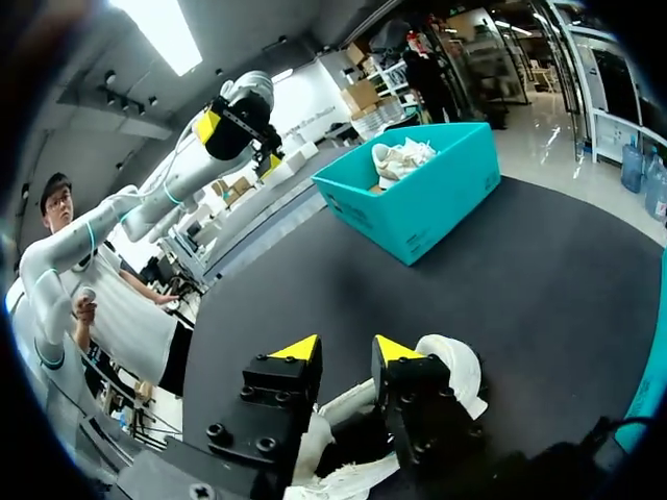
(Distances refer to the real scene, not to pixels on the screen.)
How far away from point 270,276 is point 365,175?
409 mm

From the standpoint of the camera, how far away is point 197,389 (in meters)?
0.376

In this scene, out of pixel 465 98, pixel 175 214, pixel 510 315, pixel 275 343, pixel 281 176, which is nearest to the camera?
pixel 510 315

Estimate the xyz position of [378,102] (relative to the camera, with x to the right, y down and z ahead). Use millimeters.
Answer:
(377, -1897, 2197)

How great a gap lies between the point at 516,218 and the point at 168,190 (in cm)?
76.9

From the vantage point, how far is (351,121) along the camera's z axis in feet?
7.764

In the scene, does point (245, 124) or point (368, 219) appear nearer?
point (245, 124)

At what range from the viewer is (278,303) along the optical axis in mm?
467

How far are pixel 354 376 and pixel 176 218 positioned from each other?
6.008 ft

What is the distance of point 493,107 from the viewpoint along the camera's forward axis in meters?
2.748

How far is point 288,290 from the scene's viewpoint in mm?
486

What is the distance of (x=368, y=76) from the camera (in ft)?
10.678

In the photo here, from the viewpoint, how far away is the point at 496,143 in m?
2.040

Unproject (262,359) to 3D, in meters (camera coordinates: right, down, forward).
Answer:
(-0.038, 0.046, 0.084)

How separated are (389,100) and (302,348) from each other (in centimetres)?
296.8

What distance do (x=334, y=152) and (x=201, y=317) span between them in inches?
58.52

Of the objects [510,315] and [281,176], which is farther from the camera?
[281,176]

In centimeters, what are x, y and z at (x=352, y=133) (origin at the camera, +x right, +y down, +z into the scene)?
(7.1, -189.4, 300.4)

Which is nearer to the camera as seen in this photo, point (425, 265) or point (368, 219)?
point (425, 265)

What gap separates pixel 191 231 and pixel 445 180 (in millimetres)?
4949

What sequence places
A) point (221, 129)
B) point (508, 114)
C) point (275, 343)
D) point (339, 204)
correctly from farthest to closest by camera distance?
point (508, 114)
point (339, 204)
point (275, 343)
point (221, 129)

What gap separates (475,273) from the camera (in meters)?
0.277

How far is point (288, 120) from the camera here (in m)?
3.728
